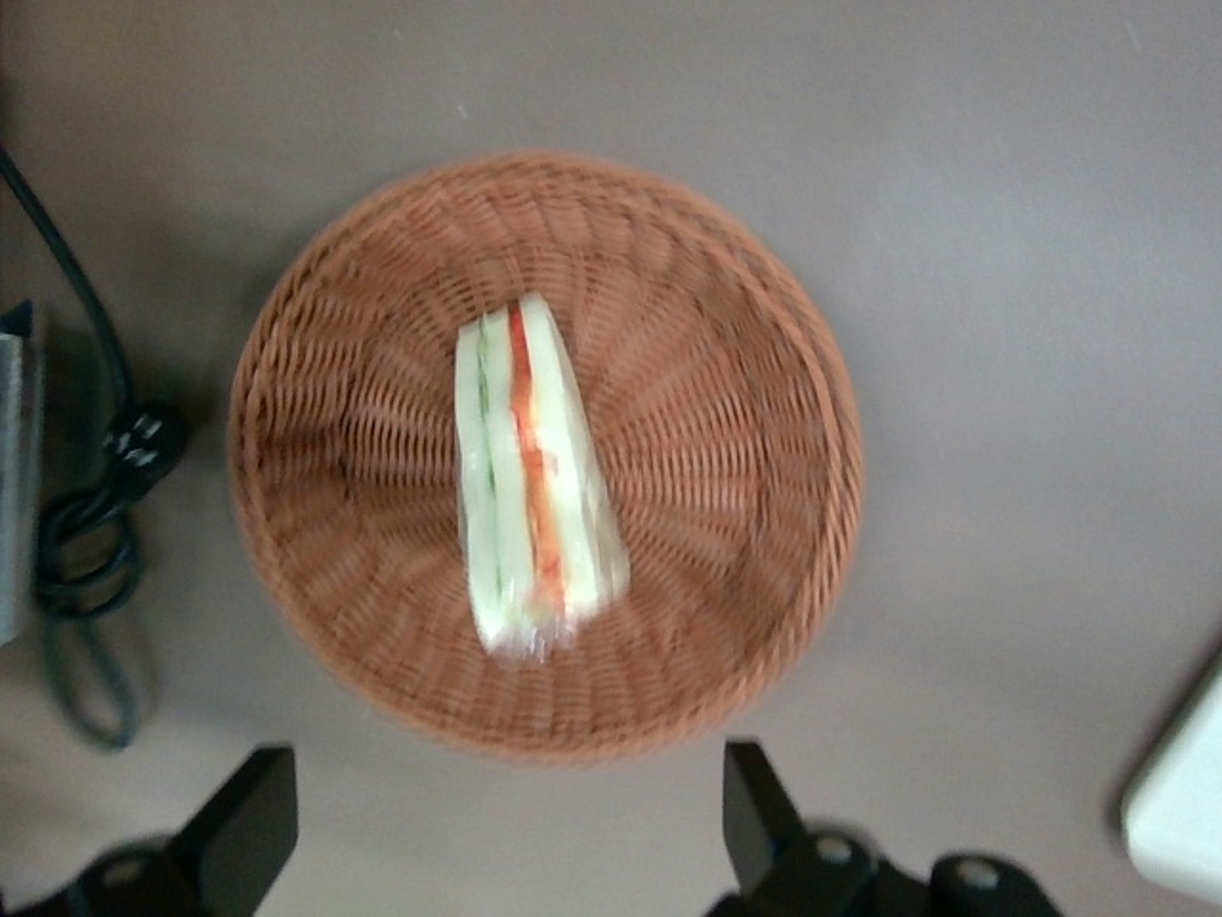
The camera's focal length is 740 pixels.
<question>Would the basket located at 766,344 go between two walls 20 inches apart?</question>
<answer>Yes</answer>
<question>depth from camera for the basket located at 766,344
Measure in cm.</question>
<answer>It's about 33.4 centimetres away.</answer>
